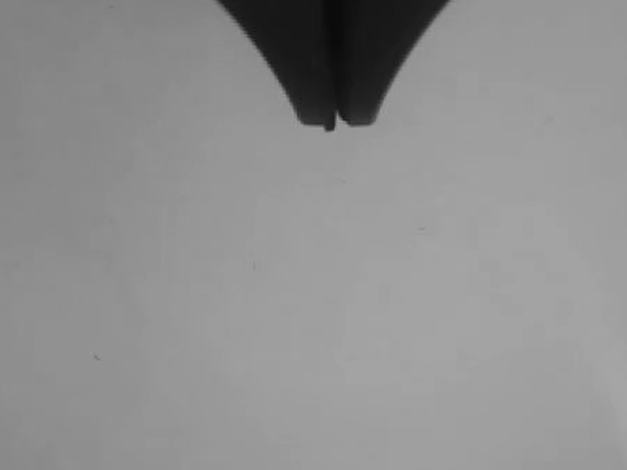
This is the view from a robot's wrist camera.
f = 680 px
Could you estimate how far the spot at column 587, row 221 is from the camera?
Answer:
0.322m
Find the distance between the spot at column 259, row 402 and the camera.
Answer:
0.437m
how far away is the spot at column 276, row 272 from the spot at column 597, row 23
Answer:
0.183m
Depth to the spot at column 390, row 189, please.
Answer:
0.306m
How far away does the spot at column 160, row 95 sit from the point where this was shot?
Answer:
0.271m
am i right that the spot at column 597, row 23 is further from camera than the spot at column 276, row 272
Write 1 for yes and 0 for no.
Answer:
0
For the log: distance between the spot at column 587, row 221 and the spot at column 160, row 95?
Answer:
0.202m
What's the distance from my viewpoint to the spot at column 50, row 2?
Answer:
0.244m
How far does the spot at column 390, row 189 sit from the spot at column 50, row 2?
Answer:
0.151m
